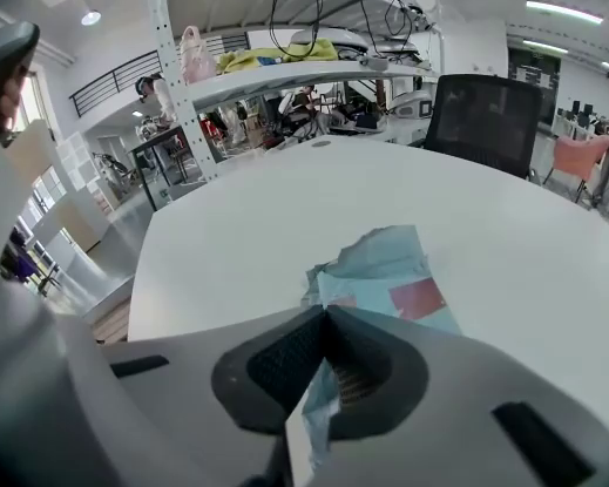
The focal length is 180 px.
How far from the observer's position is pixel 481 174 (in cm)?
20.8

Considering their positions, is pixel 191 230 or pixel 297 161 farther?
pixel 297 161

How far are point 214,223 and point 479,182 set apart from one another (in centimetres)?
45.2

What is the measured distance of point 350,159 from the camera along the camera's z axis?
34.7cm

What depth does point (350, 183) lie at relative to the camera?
0.276m

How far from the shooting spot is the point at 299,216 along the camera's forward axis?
245 mm

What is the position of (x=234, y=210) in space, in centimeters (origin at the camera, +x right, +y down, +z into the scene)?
(-12.5, -5.6, 30.3)

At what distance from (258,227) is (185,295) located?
12.8 centimetres

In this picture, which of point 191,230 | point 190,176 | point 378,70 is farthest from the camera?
point 190,176

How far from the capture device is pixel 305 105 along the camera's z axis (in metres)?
2.643

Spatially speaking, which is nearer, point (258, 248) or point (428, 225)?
point (428, 225)

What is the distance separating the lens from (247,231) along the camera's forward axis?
0.818 ft

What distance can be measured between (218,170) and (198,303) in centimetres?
48.5

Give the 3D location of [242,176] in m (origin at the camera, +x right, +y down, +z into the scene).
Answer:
(-0.159, -0.164, 0.416)

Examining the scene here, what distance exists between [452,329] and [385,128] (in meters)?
1.167

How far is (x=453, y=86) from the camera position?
1.407 feet

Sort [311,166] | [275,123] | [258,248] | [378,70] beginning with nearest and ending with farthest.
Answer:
1. [258,248]
2. [311,166]
3. [378,70]
4. [275,123]

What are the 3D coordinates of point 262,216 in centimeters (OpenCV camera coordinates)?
(-6.5, -4.0, 26.7)

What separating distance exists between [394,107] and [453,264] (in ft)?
5.577

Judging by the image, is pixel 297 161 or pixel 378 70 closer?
pixel 297 161

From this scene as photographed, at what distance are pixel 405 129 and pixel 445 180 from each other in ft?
3.549

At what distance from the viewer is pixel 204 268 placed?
8.59 inches

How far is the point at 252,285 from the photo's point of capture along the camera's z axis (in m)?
0.183
